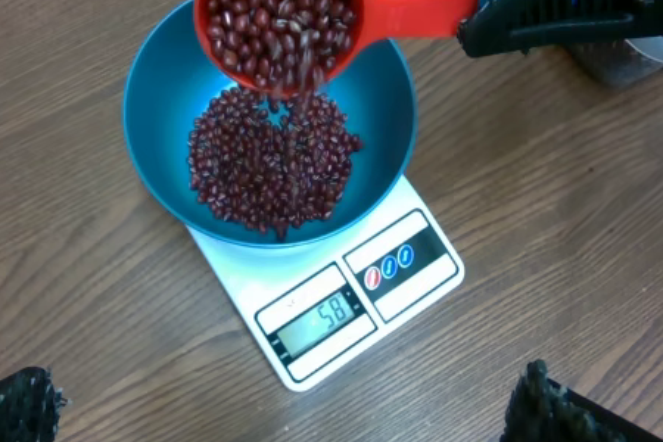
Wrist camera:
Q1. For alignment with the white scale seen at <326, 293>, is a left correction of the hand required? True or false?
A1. false

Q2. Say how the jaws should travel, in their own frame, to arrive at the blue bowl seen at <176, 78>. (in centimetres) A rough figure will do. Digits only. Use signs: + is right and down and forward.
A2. (-7, -2, 25)

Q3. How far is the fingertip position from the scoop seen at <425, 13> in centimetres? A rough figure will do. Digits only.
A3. 15

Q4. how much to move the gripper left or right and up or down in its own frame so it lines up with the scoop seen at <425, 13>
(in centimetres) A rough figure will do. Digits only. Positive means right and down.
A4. (5, -6)

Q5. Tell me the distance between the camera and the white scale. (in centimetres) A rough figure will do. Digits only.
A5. 33

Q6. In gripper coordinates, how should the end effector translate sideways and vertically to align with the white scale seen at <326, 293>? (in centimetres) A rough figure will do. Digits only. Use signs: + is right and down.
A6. (2, 11)

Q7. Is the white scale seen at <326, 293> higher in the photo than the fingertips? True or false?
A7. true

